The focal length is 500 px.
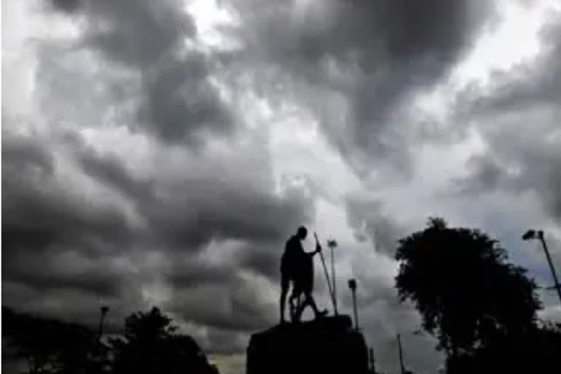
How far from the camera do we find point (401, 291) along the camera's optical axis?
3553cm

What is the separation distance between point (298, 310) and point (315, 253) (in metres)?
1.34

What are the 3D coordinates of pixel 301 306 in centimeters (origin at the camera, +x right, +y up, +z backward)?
(47, -269, -1117)

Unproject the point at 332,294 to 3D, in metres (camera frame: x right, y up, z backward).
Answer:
(1.27, -2.62, -12.05)

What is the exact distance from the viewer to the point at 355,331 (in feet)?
34.2

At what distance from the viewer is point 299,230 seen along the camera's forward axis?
1128cm

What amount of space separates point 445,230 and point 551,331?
30.8 ft

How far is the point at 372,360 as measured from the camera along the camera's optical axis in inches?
1836

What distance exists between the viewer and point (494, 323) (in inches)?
1303

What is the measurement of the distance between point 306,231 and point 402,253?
2601 cm

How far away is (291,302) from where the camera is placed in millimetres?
11188

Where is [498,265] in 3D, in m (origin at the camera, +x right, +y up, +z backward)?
(14.68, -5.29, -33.38)

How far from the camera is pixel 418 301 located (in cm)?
3488

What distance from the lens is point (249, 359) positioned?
11.0 meters

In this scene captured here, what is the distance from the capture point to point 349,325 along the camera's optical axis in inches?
416
